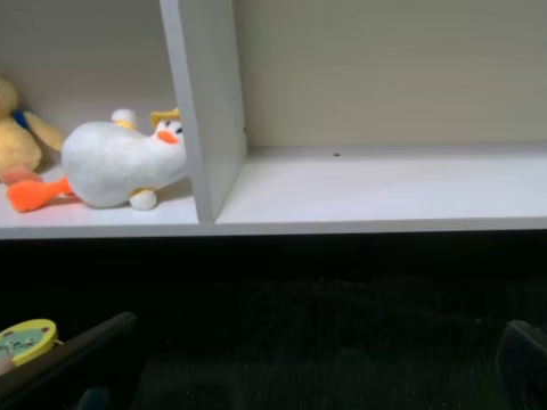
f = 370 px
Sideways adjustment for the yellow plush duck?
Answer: 33 centimeters left
